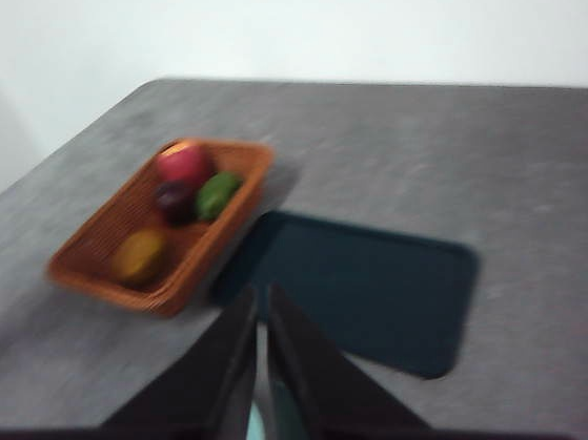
Question: How much do the fingers need to go left or right to get in line with the dark plate near (367, 294)?
Answer: Right 113 millimetres

Question: What's the forward offset of the dark plate near (367, 294) from the fingertips along the tool axis?
Answer: 318 millimetres

